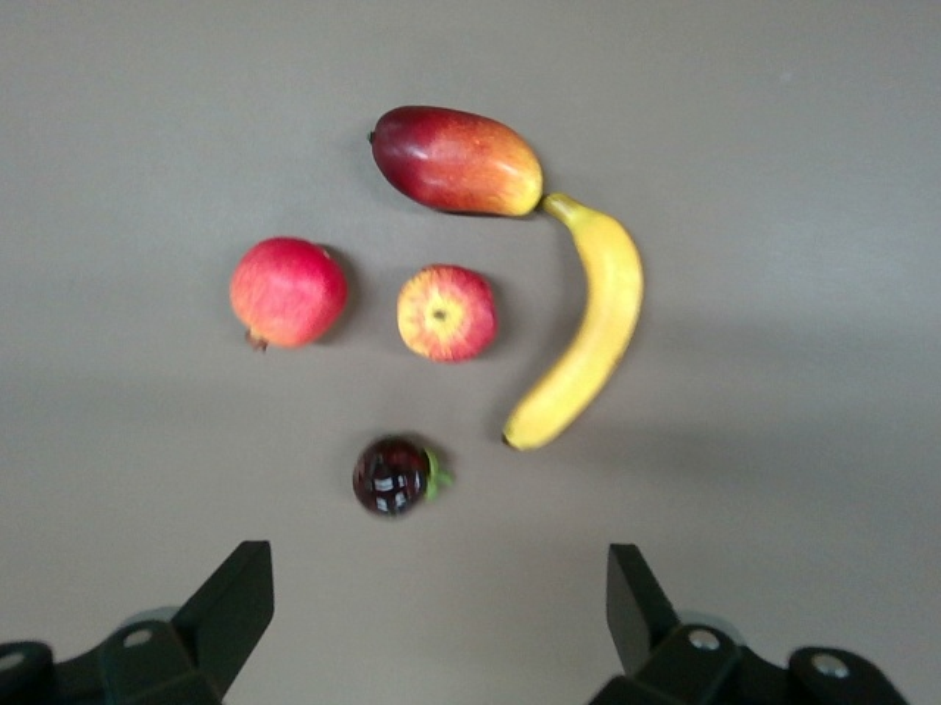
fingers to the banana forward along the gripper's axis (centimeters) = 24.5
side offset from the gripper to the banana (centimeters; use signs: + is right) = 9.6
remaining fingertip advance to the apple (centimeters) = 22.4
